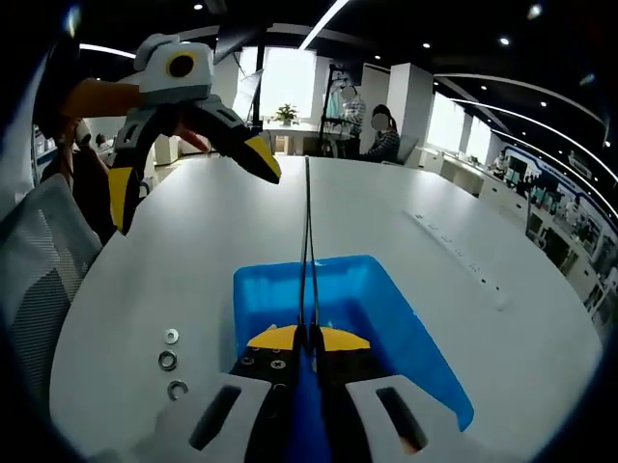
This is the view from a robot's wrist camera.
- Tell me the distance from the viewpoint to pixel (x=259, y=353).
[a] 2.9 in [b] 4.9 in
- a
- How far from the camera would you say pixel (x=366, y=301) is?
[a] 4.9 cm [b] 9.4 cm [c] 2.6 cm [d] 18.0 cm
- d
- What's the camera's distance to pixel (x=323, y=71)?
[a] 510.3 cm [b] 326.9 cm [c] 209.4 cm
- b
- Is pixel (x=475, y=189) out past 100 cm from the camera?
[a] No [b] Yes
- b
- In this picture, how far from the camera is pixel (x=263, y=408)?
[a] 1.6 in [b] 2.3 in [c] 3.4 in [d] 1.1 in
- a
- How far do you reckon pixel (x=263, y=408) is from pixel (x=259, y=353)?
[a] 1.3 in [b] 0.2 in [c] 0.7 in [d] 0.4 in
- a
